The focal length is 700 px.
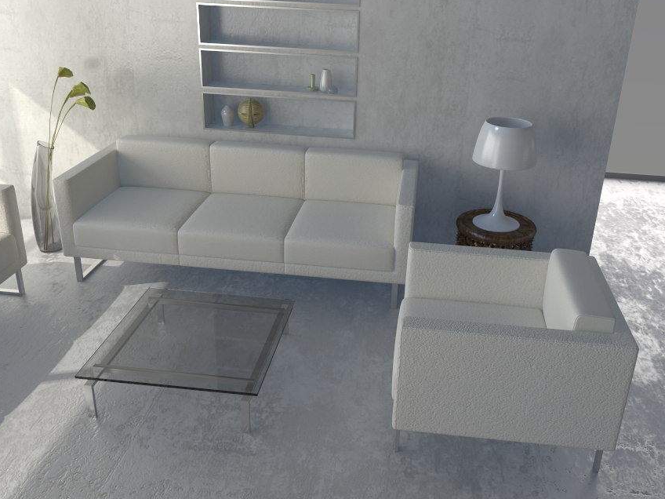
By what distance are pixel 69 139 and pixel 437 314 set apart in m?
2.80

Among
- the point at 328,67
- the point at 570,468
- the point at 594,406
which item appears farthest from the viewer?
the point at 328,67

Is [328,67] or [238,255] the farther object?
[328,67]

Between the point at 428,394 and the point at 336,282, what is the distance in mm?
1584

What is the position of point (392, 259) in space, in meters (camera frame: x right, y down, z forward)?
(0.31, 0.05, 3.56)

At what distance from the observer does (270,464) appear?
102 inches

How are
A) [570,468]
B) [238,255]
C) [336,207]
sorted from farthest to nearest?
[336,207] > [238,255] > [570,468]

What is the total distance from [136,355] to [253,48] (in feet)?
6.61

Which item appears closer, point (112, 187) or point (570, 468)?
point (570, 468)

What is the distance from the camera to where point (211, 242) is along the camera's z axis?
3.66m

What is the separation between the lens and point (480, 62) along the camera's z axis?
12.8 ft

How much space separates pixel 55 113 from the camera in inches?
174

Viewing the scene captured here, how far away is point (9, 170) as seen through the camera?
182 inches

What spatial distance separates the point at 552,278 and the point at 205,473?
1519mm

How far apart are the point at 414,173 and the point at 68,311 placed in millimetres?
1988

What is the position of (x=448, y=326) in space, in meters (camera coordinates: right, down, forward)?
(0.40, 0.26, 2.37)

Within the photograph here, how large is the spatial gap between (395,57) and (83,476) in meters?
2.70

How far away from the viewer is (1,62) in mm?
4322

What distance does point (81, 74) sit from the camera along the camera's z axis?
14.0 ft

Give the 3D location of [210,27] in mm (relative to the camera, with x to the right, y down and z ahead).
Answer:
(-738, -1344, 4260)

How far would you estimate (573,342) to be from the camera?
230 cm

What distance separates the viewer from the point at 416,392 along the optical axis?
2461 millimetres

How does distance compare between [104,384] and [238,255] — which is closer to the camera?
[104,384]
